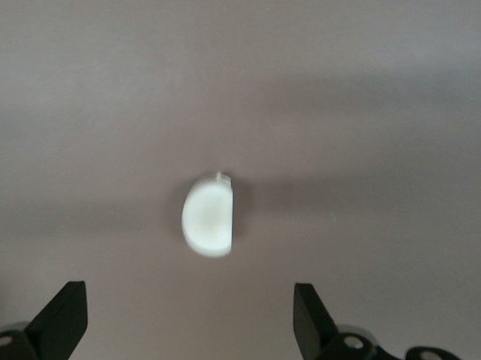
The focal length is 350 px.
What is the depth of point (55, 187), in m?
0.33
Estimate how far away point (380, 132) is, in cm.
30.5
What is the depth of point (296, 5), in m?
0.28
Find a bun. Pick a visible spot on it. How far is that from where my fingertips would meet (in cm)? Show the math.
Where the fingertips would meet: at (189, 303), depth ≈ 16.4 cm
Bun: at (207, 217), depth ≈ 30.2 cm
Forward = object depth − fingertip depth = 30.2 − 16.4 = 13.8 cm
Right of the fingertips ≈ 0.7 cm
Down from the fingertips ≈ -2.2 cm
Total distance = √(forward² + right² + down²) = √(13.8² + 0.7² + (-2.2)²) = 14.0 cm
